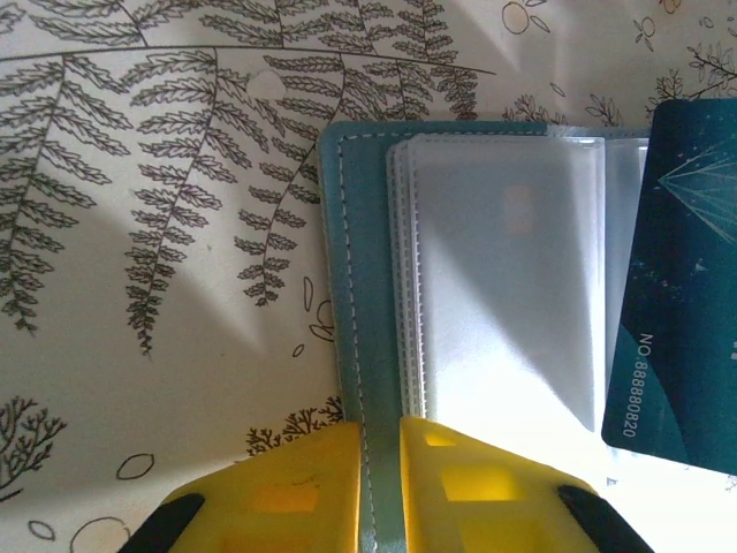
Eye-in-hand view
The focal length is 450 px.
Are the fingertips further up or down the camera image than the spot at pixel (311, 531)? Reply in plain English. In the camera image, the fingertips appear further up.
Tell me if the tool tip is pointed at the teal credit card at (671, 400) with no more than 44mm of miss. No.
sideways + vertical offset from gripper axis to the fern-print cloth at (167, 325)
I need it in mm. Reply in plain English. Needs 39mm left and 28mm up to point at the fern-print cloth.
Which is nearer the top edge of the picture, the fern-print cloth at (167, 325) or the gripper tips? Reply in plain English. The fern-print cloth at (167, 325) is closer to the top edge than the gripper tips.
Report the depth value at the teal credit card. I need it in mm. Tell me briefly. Maybe 106mm.
